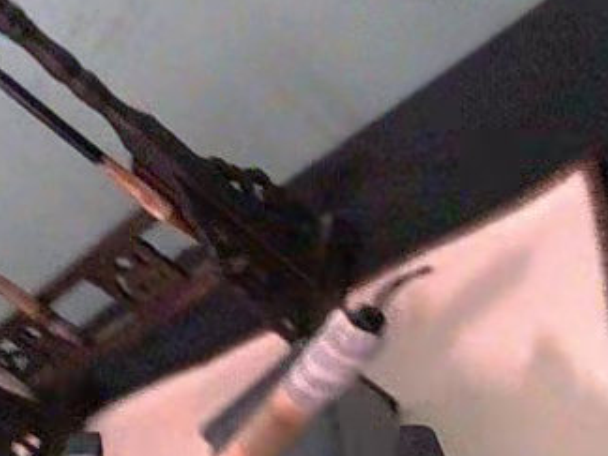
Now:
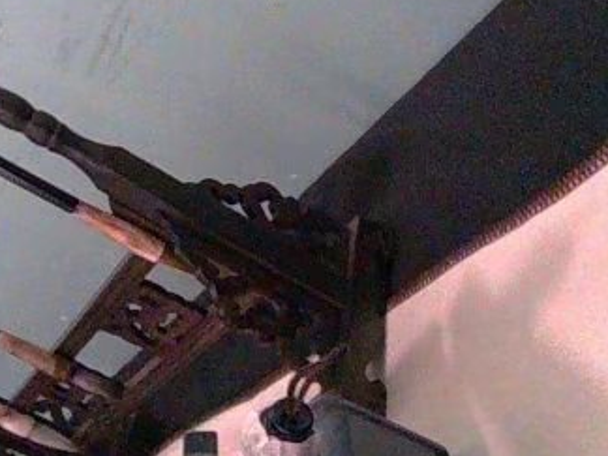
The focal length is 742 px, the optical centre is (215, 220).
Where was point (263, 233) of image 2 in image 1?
[256, 211]
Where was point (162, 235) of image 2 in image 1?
[172, 198]
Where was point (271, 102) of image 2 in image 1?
[258, 105]
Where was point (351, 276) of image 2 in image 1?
[322, 260]
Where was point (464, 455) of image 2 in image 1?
[410, 407]
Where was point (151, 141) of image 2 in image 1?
hidden
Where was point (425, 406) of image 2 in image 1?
[377, 370]
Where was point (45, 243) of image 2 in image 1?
[14, 205]
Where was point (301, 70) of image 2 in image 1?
[290, 81]
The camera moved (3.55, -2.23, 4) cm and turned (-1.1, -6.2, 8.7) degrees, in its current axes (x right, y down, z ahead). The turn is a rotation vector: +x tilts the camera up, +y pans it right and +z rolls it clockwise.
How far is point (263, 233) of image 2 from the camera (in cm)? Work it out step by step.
Same point in image 1: (256, 211)
Lens distortion: small
Without the rotation = (256, 211) rotated by (1.1, 6.2, -8.7) degrees = (334, 184)
Shift in x = 334 - 263 = 71 px
Pixels from centre = 334 - 215 = 119 px
Depth = (focal length * move right - pixels from centre * move ahead) / shift = (742 * 3.55 - 119 * 4) / 71 = (2634.1 - 476) / 71 = 2158.1 / 71 = 30.4 cm
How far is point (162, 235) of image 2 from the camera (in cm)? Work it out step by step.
Same point in image 1: (172, 198)
Lens distortion: small
Without the rotation = (172, 198) rotated by (1.1, 6.2, -8.7) degrees = (248, 184)
Shift in x = 248 - 162 = 86 px
Pixels from centre = 248 - 215 = 33 px
Depth = (focal length * move right - pixels from centre * move ahead) / shift = (742 * 3.55 - 33 * 4) / 86 = (2634.1 - 132) / 86 = 2502.1 / 86 = 29.1 cm
